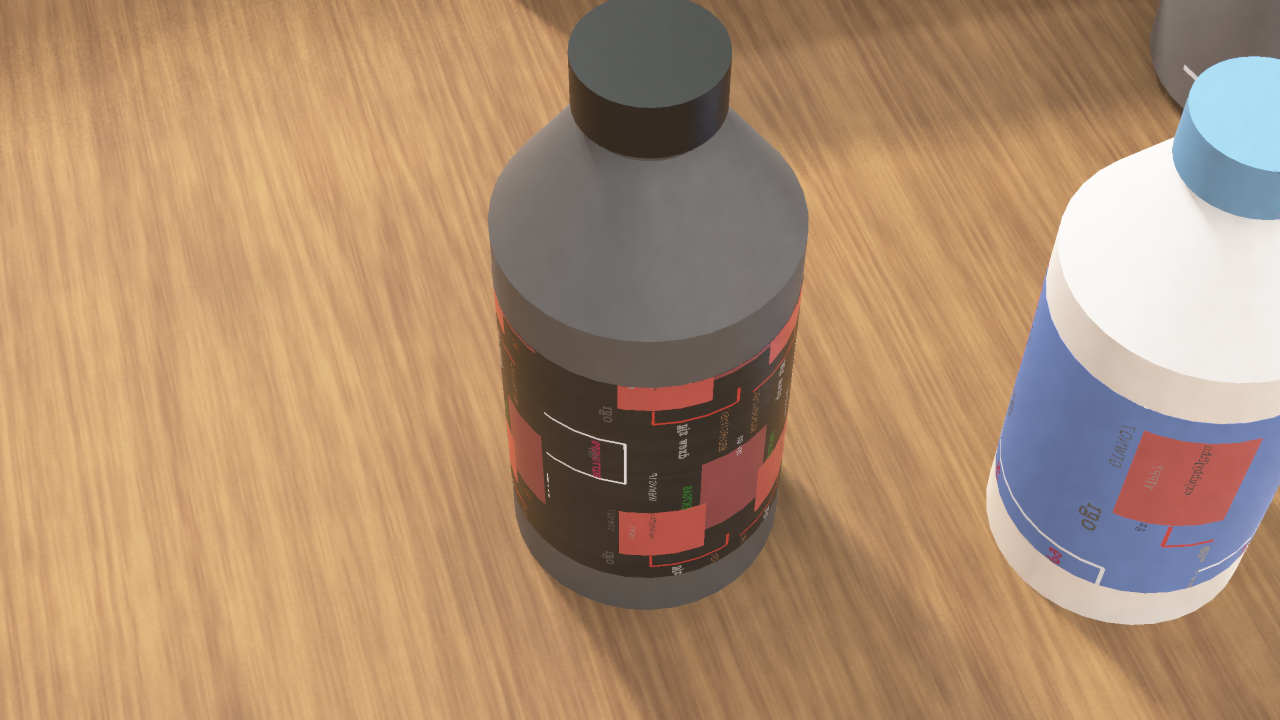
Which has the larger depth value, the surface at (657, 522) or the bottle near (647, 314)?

the surface at (657, 522)

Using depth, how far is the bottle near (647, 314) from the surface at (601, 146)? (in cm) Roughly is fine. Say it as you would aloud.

three centimetres

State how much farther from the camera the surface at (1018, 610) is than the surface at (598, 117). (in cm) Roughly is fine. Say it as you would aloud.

ten centimetres

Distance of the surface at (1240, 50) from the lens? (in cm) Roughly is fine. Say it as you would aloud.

fifty centimetres

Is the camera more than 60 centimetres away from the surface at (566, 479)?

no

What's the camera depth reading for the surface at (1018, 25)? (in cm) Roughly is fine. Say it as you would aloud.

fifty-five centimetres

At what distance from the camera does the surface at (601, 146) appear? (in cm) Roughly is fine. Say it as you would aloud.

thirty-four centimetres

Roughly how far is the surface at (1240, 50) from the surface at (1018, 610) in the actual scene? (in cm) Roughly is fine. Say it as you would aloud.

seventeen centimetres

